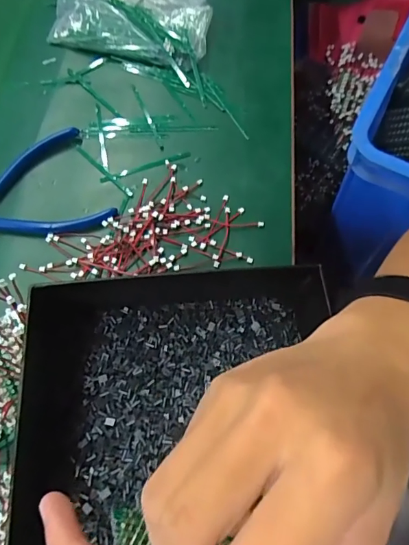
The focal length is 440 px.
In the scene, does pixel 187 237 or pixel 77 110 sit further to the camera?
pixel 77 110

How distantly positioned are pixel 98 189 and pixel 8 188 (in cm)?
7.9

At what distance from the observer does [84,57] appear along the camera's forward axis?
1.529 feet

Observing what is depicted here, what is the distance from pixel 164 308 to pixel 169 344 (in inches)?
1.07

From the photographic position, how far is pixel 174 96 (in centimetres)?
44.4

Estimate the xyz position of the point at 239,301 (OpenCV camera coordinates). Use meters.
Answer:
(0.026, 0.021, 0.328)

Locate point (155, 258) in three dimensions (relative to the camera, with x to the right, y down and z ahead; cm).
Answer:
(-4.1, -1.3, 36.8)

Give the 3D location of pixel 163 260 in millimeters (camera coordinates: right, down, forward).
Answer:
(-34, -10, 369)

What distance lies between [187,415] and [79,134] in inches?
11.17

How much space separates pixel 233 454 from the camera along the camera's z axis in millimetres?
140

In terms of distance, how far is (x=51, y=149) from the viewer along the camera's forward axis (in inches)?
16.24

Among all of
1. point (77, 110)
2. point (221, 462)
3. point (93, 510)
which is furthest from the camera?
point (77, 110)

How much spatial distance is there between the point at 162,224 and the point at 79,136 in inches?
5.23

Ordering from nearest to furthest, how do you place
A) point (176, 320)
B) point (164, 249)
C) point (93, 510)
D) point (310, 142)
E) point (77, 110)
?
point (93, 510) < point (176, 320) < point (164, 249) < point (77, 110) < point (310, 142)

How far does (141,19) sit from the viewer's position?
1.472ft

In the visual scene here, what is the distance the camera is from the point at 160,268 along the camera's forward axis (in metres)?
0.369

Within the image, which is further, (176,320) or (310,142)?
(310,142)

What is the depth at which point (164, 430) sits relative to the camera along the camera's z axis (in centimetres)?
28.7

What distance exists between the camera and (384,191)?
0.505m

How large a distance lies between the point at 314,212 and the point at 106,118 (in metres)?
0.455

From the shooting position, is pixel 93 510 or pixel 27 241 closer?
pixel 93 510

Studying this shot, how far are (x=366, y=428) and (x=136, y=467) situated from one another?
0.178 metres

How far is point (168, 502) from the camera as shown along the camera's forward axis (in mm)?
145
